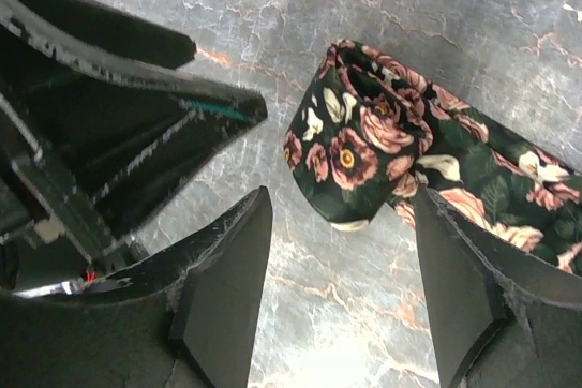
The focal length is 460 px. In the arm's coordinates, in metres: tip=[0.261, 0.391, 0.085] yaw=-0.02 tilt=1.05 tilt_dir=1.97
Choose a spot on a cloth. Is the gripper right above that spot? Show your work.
Cloth: at (385, 136)
Spot straight below the gripper: (396, 191)
Error right in the picture ≈ 0.001 m
Error up in the picture ≈ 0.021 m
Picture right, in the arm's axes = (cos(yaw), sin(yaw)) = (cos(-0.02), sin(-0.02)) = (1.000, -0.020)
Picture up, in the arm's axes = (-sin(yaw), cos(yaw)) = (0.020, 1.000)
Move = error right * picture right + error up * picture up = 0.001 * (1.000, -0.020) + 0.021 * (0.020, 1.000) = (0.001, 0.021) m
Target = tip + move = (0.261, 0.391) + (0.001, 0.021) = (0.262, 0.412) m
Distance to move = sqrt(0.001^2 + 0.021^2) = 0.021 m
Lined up (within 0.02 m)? 0.021 >= 0.02, so no
